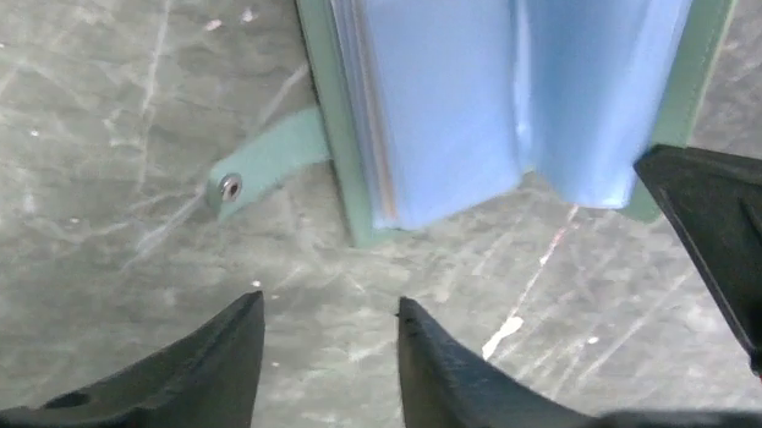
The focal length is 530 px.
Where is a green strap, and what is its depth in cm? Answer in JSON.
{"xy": [286, 148], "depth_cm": 19.7}
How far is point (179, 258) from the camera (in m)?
0.20
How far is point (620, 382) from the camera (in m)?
0.38
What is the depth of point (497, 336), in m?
0.30
